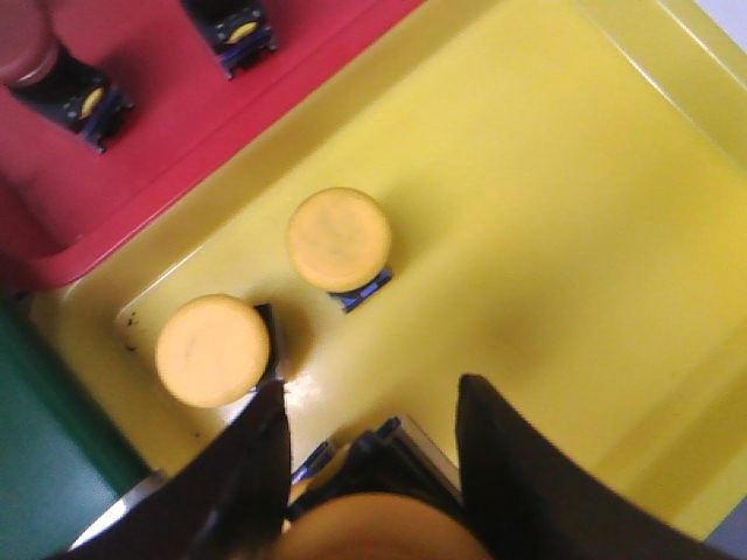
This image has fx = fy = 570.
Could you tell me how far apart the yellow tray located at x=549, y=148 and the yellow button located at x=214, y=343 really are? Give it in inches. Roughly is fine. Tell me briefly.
Just about 7 inches.

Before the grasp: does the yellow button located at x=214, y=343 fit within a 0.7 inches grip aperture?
No

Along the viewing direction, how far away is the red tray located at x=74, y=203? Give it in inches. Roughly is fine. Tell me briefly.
Close to 11 inches.

